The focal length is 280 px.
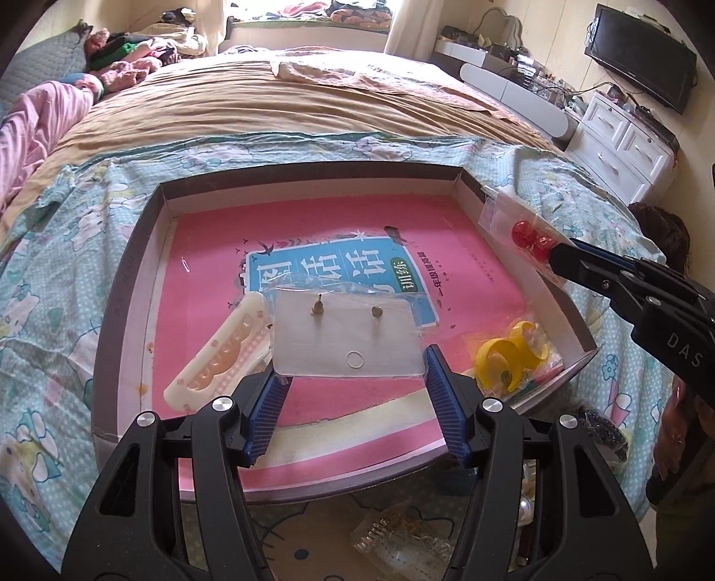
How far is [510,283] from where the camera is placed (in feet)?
0.701

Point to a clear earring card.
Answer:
(349, 340)

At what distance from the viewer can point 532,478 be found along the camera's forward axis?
97 mm

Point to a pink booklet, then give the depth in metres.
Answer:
[313, 233], 0.215 metres

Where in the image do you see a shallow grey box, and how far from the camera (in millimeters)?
(313,172), 227 millimeters

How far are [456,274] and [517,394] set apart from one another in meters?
0.104

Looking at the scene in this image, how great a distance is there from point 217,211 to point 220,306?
0.101 metres

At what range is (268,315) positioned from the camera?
0.134m

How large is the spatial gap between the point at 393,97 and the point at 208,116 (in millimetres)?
399

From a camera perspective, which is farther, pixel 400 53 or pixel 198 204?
pixel 400 53

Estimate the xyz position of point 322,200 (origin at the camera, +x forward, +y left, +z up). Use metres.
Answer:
(0.241, 0.031, 0.077)

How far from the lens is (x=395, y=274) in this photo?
19.6cm

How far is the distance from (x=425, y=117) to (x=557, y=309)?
1.444 ft

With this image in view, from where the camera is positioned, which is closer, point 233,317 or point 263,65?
point 233,317

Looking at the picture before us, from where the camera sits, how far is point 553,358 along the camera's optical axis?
16.4 cm

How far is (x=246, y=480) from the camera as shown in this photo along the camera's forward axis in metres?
0.102

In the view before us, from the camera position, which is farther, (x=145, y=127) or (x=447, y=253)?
(x=145, y=127)

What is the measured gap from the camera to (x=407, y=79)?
0.697 m

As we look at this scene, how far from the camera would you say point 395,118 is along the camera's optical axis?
42.1cm

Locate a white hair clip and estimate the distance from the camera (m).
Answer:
(219, 362), 0.115 m

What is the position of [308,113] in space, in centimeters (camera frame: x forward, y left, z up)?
(39.9, 8.3, 29.2)
